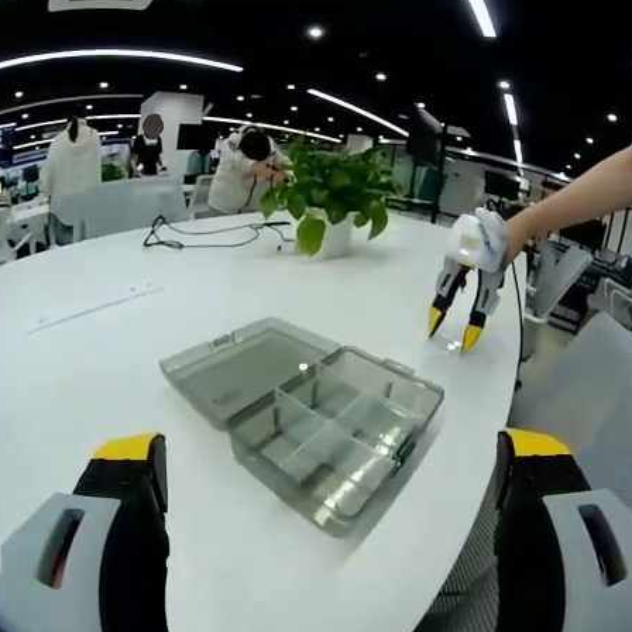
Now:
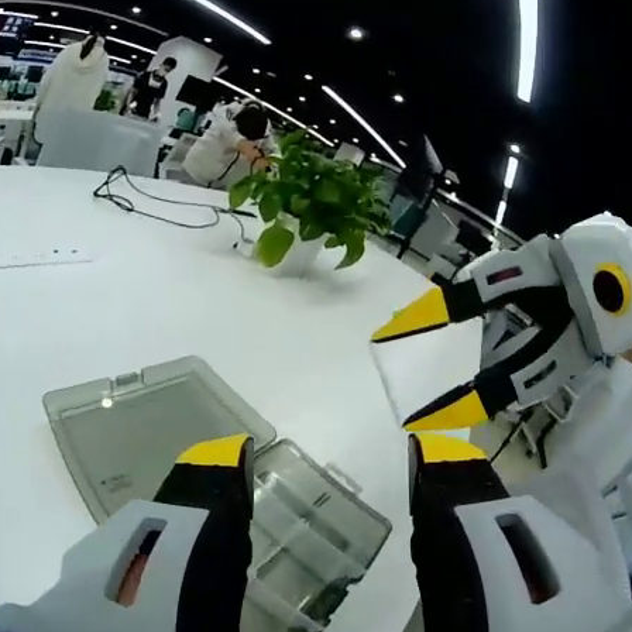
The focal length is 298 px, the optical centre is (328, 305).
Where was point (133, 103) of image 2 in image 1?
[139, 166]
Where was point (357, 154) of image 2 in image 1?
[366, 141]
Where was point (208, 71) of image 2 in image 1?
[195, 114]
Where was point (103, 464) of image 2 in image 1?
[214, 390]
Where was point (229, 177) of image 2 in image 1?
[254, 198]
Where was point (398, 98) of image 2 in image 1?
[380, 76]
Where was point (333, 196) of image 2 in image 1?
[344, 180]
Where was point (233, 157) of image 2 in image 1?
[251, 181]
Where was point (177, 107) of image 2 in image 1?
[181, 156]
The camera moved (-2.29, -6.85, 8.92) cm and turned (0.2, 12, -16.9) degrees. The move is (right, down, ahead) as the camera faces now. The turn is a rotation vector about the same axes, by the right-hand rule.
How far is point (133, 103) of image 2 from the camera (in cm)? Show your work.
Match in image 1: (139, 166)
Lens distortion: too large to triangulate
Depth by eye ~ 243.9 cm
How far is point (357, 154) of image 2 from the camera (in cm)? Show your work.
Match in image 1: (366, 141)
Lens distortion: too large to triangulate
Depth by eye ~ 502.8 cm
